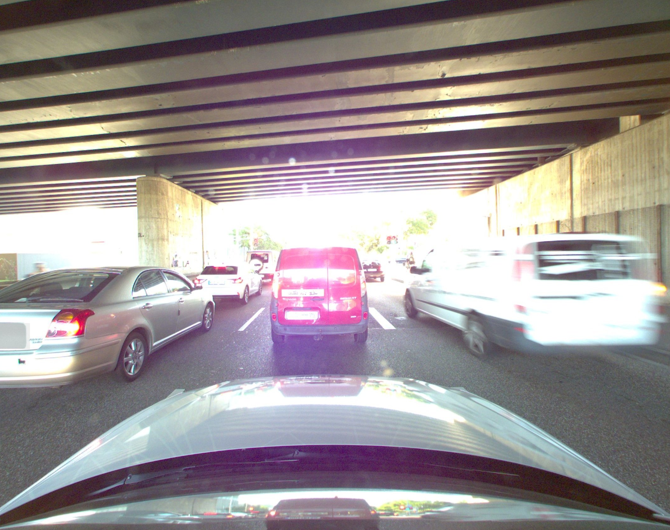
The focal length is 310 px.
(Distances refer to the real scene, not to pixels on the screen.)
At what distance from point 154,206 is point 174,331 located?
9111 mm

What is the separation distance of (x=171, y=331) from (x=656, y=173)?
11.6 meters

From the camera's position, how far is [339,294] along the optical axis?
5.24 meters

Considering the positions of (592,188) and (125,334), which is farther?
(592,188)

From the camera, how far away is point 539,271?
12.6 ft

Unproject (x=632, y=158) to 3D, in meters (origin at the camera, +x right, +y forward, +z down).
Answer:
(7.94, 8.72, -2.82)

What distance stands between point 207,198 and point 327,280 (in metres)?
16.2

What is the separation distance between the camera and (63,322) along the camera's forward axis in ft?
9.89

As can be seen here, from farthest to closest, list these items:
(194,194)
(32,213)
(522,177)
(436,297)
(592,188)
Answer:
(32,213) → (194,194) → (522,177) → (592,188) → (436,297)

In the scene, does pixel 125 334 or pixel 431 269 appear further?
pixel 431 269

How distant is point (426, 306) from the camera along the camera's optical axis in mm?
6975

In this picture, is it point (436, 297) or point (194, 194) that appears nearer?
point (436, 297)

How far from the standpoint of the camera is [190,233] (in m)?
14.7

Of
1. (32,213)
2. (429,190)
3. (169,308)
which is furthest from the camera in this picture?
(32,213)

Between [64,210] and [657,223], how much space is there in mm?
30374

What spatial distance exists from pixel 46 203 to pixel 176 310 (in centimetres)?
2037

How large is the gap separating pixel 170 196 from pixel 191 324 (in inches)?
370

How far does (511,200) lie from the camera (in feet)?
45.8

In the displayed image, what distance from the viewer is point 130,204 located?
19059 millimetres

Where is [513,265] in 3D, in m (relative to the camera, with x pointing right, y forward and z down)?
(2.30, 4.15, 0.01)

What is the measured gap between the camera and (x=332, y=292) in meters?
5.20

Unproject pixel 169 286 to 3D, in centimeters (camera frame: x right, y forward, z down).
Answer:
(-276, 489, 35)

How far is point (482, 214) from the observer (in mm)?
16327
